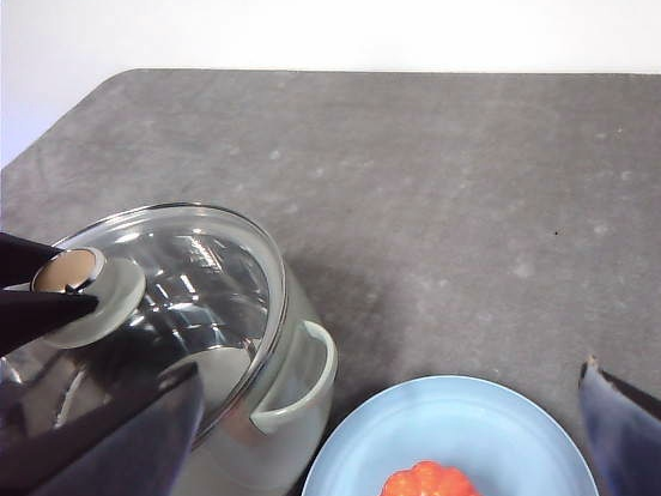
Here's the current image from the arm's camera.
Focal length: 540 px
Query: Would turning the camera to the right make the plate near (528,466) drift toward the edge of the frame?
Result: no
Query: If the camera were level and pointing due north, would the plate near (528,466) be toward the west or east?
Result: east
